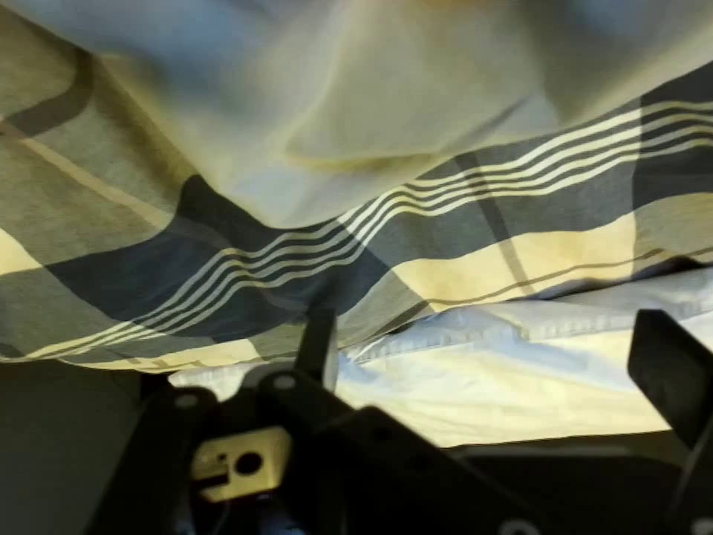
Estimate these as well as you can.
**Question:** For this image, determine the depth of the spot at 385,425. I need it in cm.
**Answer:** 9.4 centimetres.

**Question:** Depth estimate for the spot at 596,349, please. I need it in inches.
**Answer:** 17.4 inches.

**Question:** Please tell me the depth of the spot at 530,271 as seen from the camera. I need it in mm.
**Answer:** 387 millimetres.

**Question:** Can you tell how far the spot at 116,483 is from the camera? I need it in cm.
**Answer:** 8.8 centimetres.

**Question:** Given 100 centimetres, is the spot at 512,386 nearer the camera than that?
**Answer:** Yep.

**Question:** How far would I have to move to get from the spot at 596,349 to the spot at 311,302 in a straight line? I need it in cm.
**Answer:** 24.5 centimetres.

